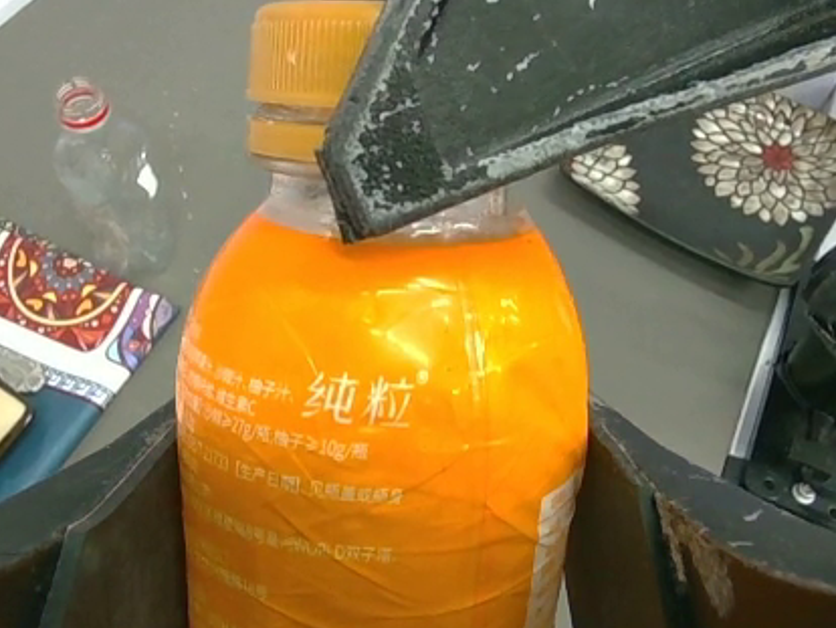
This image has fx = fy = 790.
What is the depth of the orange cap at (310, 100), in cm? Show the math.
Real size ≈ 1.9 cm
Edges: (306, 159), (319, 0)
Size in the image = sqrt((319 - 306)^2 + (159 - 0)^2) = 160 px
Distance = focal length * real size / size in the image = 790 * 1.9 / 160 = 9.4 cm
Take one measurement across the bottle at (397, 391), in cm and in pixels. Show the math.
Real size ≈ 5.6 cm
Edges: (178, 391), (586, 391)
Size in the image = 586 - 178 = 408 px
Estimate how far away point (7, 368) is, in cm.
52.5
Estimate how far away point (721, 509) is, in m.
0.086
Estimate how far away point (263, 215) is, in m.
0.109
